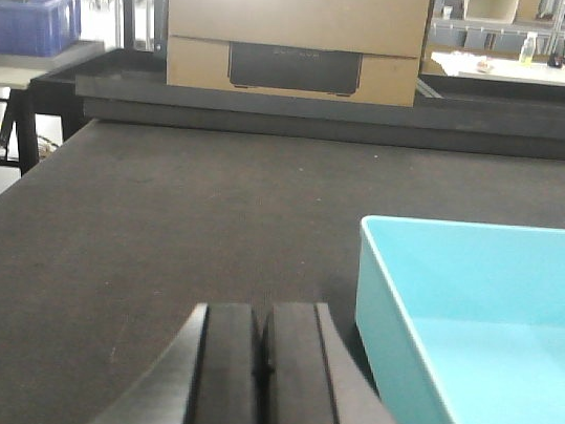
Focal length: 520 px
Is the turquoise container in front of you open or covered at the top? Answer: Open at the top
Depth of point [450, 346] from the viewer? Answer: 47.9 centimeters
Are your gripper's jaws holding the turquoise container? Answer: No, they aren't
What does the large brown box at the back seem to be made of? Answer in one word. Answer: Cardboard
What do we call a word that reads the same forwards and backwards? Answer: A word that reads the same in both directions is called a palindrome.
